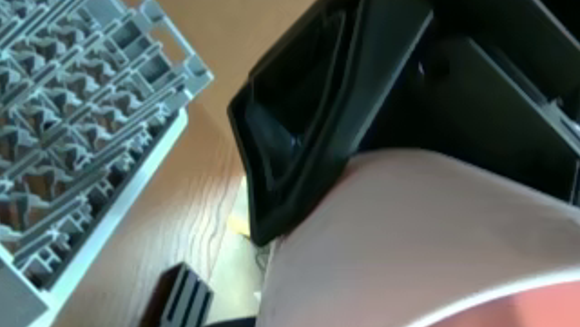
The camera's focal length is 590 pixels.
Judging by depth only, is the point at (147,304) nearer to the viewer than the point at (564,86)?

no

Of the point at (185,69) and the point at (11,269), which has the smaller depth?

point at (11,269)

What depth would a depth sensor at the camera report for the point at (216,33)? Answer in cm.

91.7

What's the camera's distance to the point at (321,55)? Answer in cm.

15.3

